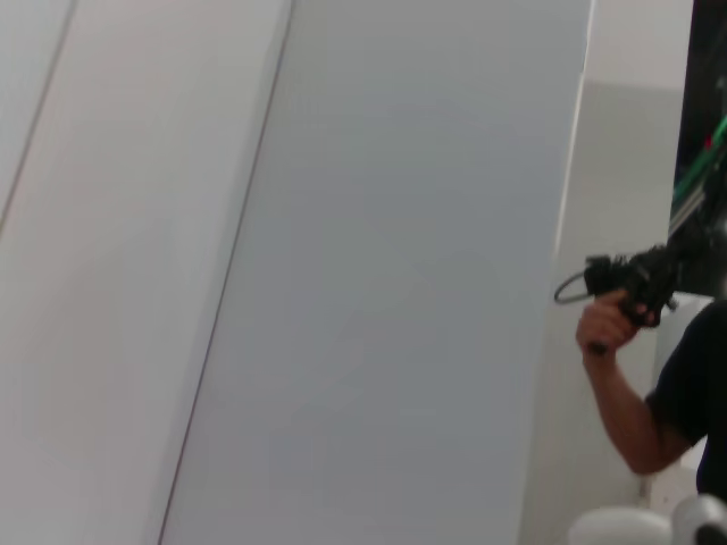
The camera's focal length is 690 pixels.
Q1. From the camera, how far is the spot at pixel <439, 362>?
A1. Depth: 748 millimetres.

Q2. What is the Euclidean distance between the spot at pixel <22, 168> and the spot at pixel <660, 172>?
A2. Close to 1310 millimetres.

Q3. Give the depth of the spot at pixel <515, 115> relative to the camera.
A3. It's about 779 millimetres away.

